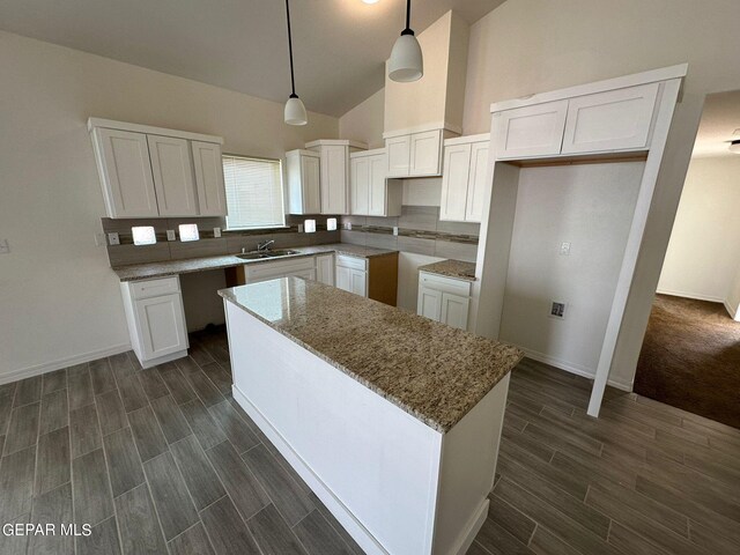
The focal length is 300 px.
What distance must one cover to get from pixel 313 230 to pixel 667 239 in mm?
3868

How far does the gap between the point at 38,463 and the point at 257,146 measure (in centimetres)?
345

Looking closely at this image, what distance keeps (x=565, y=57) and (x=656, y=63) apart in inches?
24.9

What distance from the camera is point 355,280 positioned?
398 cm

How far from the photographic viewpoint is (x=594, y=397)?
7.43 ft

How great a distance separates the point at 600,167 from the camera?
2447mm

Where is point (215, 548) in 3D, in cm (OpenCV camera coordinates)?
(-72, 126, 139)

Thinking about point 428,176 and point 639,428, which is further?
point 428,176

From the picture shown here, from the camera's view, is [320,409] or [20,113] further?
[20,113]

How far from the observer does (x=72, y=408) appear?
2309mm

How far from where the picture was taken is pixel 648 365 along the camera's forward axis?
2.94 meters

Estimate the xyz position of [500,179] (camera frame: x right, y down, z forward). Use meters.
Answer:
(1.13, -0.85, 2.60)

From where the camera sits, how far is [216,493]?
5.42 ft

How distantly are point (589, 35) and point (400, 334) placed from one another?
9.42 ft

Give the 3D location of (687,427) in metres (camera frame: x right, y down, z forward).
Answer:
(2.31, 1.09, 2.18)

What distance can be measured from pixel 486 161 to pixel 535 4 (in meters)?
1.35

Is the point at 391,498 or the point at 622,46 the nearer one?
the point at 391,498

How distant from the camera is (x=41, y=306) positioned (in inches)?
106

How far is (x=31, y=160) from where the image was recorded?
249 centimetres

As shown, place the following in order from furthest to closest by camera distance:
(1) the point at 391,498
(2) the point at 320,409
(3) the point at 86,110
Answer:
(3) the point at 86,110
(2) the point at 320,409
(1) the point at 391,498

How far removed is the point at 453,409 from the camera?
0.95 meters

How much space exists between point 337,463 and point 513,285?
8.13ft

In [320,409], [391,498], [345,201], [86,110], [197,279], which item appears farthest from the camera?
[345,201]
